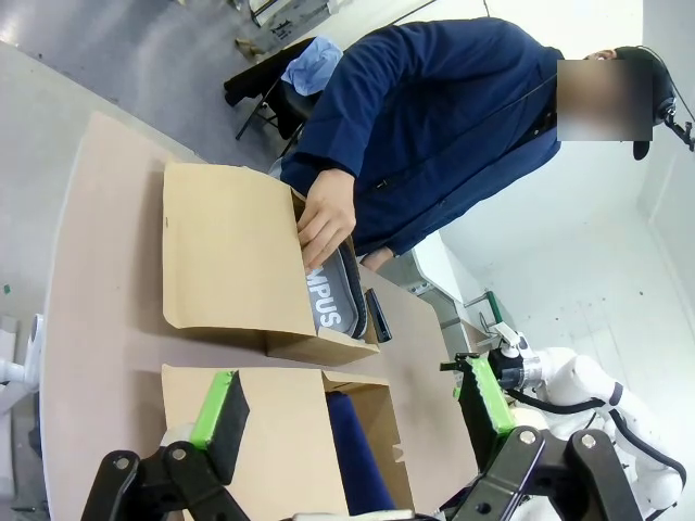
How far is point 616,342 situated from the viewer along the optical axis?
9.051 feet

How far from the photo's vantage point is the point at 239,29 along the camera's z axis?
8.861ft

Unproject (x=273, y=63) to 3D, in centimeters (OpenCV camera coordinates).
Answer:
(-42.2, -114.9, 200.4)

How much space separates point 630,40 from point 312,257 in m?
3.214

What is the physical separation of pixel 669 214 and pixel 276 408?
3.758 meters

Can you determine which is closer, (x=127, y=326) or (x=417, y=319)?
(x=127, y=326)

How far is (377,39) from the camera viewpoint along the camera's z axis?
625 millimetres

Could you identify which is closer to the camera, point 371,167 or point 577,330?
point 371,167

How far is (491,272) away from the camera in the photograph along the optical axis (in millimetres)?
3659

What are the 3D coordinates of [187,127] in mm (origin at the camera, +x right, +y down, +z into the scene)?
(-792, -686, 1756)

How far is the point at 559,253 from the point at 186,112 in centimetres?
329.2

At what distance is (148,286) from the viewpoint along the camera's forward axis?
39.0 centimetres

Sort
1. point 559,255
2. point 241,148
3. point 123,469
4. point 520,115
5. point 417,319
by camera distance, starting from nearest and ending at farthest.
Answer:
point 123,469
point 520,115
point 417,319
point 241,148
point 559,255

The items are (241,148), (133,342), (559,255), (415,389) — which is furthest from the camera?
(559,255)

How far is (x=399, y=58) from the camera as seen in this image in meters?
0.630

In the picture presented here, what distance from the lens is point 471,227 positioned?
3338mm

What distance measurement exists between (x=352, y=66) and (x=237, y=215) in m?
0.331

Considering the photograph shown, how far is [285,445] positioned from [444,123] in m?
0.665

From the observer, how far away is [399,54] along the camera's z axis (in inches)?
24.76

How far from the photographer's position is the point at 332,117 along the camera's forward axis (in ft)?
1.907

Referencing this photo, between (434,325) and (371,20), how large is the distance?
7.811 feet

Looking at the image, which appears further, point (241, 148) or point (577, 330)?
point (577, 330)

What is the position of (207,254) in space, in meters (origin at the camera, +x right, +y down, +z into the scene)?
(-0.157, -0.013, 0.423)
